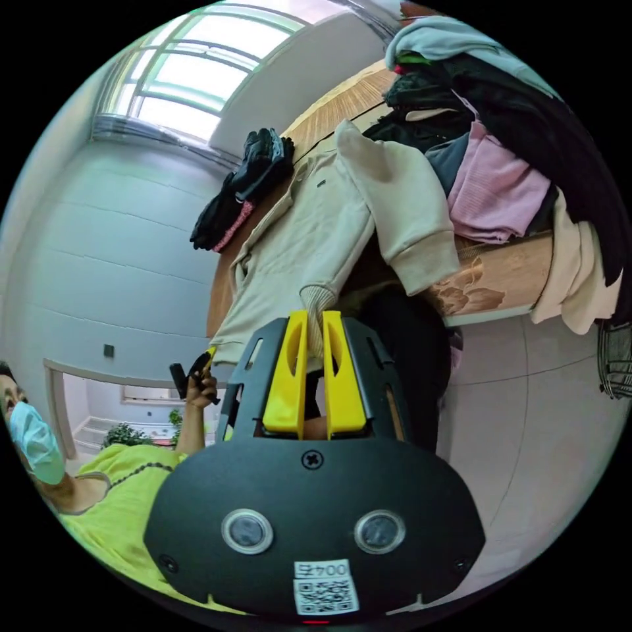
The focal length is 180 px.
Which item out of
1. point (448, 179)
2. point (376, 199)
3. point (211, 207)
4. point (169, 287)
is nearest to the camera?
point (448, 179)

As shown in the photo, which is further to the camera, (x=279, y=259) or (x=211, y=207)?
(x=211, y=207)

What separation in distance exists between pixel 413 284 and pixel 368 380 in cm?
21.3

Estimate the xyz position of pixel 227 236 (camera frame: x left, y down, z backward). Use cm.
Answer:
(58.2, -54.6, -103.2)

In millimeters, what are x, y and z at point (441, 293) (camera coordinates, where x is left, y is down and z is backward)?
(-207, -46, -264)

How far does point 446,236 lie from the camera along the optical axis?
19.8cm

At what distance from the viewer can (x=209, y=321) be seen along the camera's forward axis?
1.081m

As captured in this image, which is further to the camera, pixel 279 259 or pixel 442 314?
pixel 279 259

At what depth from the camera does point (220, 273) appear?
3.626 ft

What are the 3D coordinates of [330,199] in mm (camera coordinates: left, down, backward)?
(-35, -320, -426)

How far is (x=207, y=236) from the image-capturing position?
989mm

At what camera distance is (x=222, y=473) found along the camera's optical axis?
3.9 centimetres

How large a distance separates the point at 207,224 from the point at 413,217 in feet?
3.781

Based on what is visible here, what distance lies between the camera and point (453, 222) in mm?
204

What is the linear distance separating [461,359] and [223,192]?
135.2cm

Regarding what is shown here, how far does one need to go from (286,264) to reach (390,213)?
1.067 feet

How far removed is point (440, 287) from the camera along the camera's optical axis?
254 mm

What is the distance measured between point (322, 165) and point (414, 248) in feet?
1.700

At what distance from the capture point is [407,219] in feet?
0.837

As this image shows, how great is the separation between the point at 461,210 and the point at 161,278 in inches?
80.86

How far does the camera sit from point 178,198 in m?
1.439

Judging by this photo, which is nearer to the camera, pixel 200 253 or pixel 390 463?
pixel 390 463

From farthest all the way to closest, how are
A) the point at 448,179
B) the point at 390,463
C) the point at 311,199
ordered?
the point at 311,199, the point at 448,179, the point at 390,463
